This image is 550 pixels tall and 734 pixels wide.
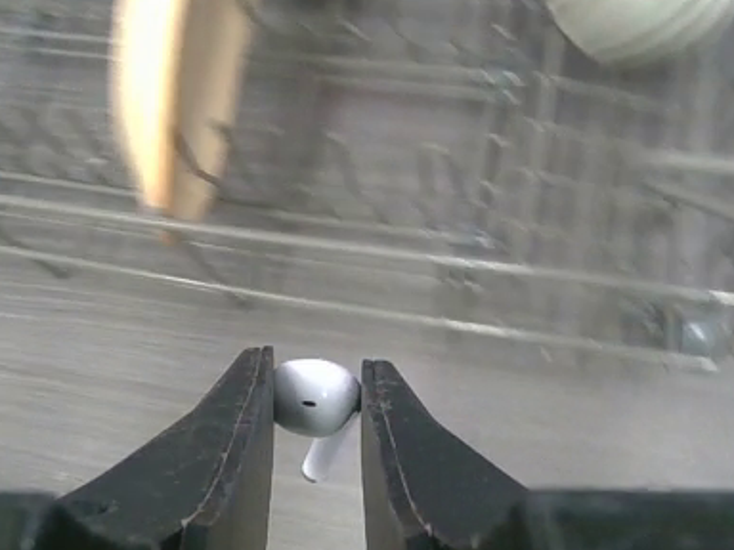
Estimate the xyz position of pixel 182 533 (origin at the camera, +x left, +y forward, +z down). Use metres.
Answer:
(0.016, 0.063, 0.022)

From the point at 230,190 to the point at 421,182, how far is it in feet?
0.383

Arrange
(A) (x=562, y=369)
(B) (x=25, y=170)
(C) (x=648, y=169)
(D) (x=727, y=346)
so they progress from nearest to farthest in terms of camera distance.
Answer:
(D) (x=727, y=346)
(A) (x=562, y=369)
(C) (x=648, y=169)
(B) (x=25, y=170)

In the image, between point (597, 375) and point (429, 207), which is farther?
point (429, 207)

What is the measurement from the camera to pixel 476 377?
0.406 metres

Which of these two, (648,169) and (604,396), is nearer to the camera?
(604,396)

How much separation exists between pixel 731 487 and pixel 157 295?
32.6cm

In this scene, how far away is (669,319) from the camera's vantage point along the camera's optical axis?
368 millimetres

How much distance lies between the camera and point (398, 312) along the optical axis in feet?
1.389

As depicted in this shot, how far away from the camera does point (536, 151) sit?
1.454ft

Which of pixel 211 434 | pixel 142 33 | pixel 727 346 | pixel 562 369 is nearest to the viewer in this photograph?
pixel 211 434

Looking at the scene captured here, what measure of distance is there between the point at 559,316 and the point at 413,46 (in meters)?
0.192

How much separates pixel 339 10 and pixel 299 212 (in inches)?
5.62

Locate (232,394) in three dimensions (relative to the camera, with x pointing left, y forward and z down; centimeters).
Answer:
(2.2, 11.9, 1.9)

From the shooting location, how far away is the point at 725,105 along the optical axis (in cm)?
44.5

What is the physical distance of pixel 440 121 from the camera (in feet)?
1.502

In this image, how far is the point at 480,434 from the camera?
0.394 meters

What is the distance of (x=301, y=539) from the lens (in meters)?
0.386

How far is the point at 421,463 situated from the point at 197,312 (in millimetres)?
362

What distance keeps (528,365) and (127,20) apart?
0.858 ft

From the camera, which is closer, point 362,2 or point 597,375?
point 597,375

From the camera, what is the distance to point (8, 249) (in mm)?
437

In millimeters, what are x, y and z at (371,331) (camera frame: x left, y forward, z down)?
(-2, 421, 32)
